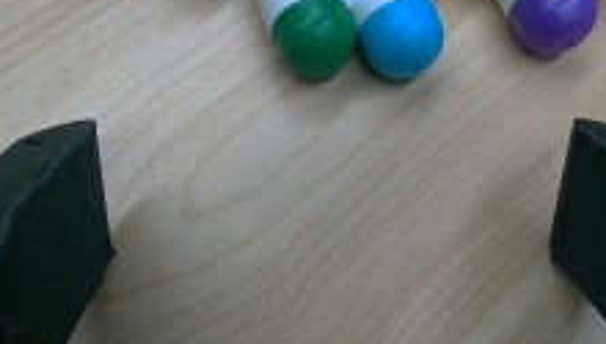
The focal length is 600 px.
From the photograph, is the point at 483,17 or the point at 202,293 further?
the point at 483,17

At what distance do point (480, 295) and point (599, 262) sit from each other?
20 mm

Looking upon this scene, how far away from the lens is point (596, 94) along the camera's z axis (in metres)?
0.116

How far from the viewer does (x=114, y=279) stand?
0.324 ft

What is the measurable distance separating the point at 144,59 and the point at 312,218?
4.7 cm

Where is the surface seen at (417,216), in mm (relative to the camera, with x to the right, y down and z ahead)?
(20, 8, 104)

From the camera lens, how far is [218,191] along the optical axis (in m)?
0.106

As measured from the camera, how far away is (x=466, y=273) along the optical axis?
0.328 feet

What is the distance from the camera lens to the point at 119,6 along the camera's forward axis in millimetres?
123

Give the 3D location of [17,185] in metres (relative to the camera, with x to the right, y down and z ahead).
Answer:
(-0.034, 0.002, 0.071)

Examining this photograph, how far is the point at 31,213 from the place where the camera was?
0.231 ft

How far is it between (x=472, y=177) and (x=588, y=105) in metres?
0.028

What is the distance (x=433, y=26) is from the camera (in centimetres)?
10.6

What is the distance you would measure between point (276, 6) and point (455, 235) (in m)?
0.052

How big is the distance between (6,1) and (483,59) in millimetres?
98

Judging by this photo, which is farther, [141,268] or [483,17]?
[483,17]

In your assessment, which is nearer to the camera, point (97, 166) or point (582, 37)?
point (97, 166)

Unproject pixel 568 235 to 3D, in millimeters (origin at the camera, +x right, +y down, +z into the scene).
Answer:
(41, 10, 93)

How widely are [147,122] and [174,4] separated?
0.028m

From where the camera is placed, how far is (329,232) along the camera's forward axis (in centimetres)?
10.3

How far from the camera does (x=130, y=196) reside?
0.345 feet
